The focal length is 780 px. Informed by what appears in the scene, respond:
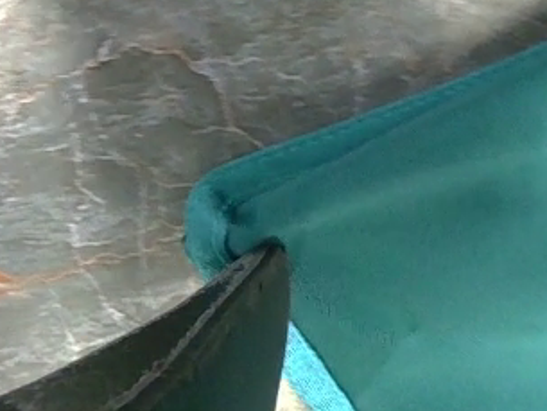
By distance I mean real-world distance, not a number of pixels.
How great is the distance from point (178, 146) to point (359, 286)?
0.159ft

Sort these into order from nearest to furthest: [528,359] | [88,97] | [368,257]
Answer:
[88,97] < [368,257] < [528,359]

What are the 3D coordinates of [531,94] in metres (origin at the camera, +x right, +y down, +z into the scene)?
(0.050, -0.021, 0.142)

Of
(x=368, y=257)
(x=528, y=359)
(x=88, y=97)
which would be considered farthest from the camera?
(x=528, y=359)

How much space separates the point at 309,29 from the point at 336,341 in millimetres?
70

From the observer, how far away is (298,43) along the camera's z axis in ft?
0.44

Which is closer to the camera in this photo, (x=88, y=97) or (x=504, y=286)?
(x=88, y=97)

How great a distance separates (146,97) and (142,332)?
0.05 metres

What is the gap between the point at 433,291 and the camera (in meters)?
0.17

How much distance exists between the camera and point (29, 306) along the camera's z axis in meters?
0.16

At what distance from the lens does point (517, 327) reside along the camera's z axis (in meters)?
0.17

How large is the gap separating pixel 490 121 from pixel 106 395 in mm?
90

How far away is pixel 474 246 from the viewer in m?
0.16

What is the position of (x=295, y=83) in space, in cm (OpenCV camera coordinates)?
(0.4, -2.2, 13.8)

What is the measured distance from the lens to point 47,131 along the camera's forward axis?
0.452 ft

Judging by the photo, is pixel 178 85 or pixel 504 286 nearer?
pixel 178 85

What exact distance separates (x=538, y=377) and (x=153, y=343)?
118 mm

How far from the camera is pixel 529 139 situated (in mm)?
148

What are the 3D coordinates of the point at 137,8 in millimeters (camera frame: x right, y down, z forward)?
(-21, -32, 129)

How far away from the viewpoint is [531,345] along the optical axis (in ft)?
0.58

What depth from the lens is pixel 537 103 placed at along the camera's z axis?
0.14 m

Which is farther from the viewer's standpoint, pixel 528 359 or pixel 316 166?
pixel 528 359
